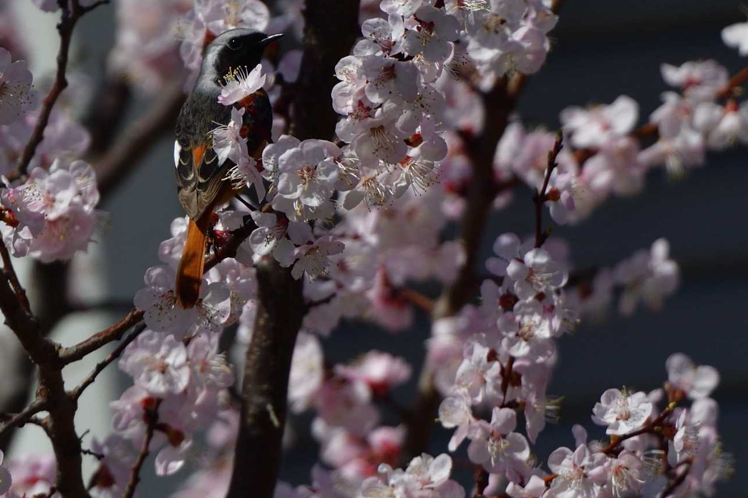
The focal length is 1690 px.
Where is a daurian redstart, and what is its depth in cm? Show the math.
Location: (199, 146)
Edges: (180, 304), (239, 29)
Size in pixels = √((239 - 180)² + (304 - 29)²) = 281 px
Physical size ≈ 13.5 cm
Distance from the camera = focal length × physical size / size in pixels = 1690 × 13.5 / 281 = 81.2 cm
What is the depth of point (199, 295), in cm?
79.0
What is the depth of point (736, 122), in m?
1.129
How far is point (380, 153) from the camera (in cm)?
76.9
